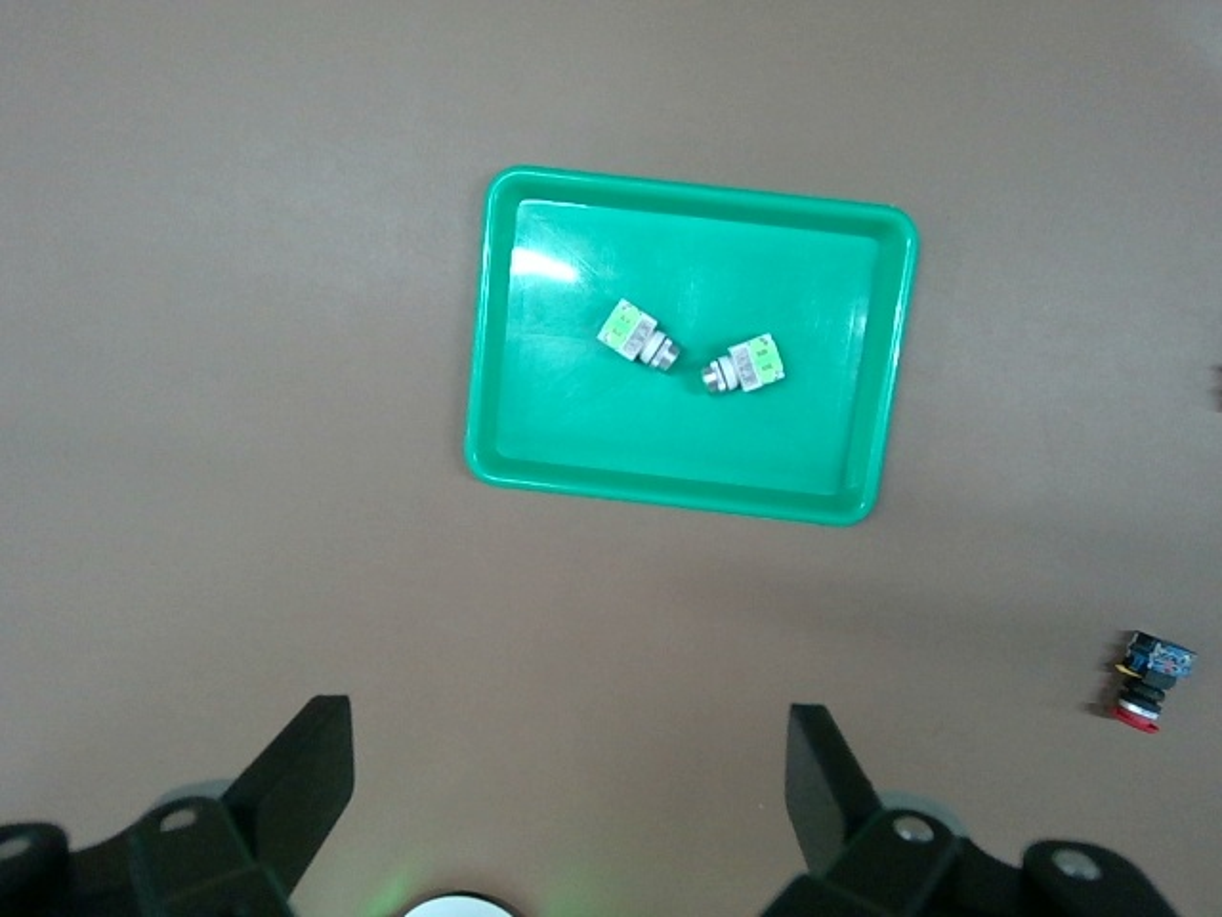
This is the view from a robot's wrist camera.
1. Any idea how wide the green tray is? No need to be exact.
34 centimetres
